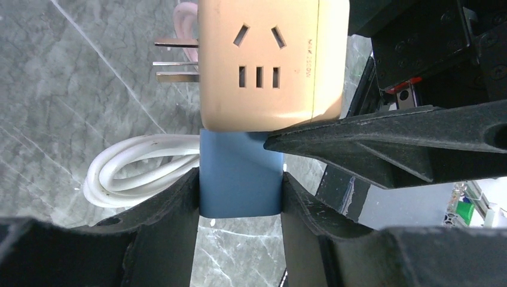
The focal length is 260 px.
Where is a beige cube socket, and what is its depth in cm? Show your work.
Position in the image: (273, 41)
Opposite edges: (198, 65), (344, 65)
Size in pixels = 344 − 198 = 146 px
True size ≈ 5.5 cm
Distance from the camera = focal length × true size / size in pixels = 260 × 5.5 / 146 = 9.8 cm
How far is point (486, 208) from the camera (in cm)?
80.4
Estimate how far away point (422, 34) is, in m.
0.134
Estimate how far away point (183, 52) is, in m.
0.229
